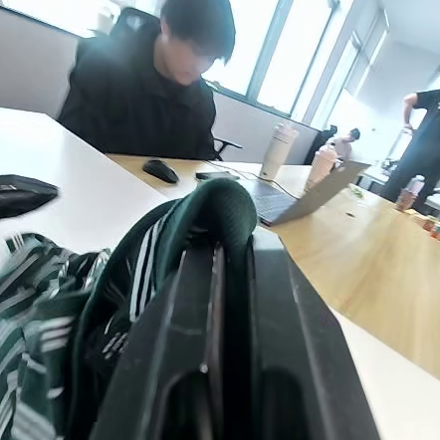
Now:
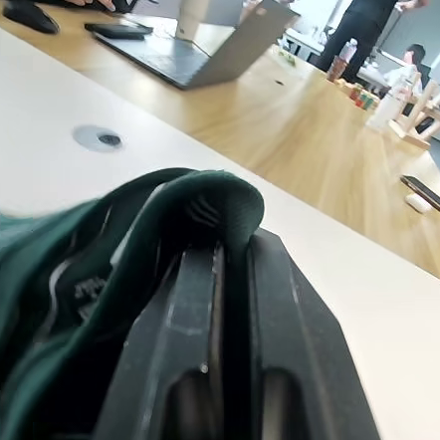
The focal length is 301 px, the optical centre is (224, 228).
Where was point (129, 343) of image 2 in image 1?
on the gripper
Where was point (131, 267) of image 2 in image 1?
on the gripper
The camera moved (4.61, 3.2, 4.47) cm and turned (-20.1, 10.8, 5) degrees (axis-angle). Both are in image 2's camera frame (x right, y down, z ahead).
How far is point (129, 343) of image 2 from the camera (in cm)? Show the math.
Same point in image 1: it moves with the camera, so can't triangulate
Depth by eye ≈ 5.8 cm
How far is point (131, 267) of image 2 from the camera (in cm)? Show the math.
Same point in image 1: it moves with the camera, so can't triangulate
Depth by eye ≈ 7.7 cm
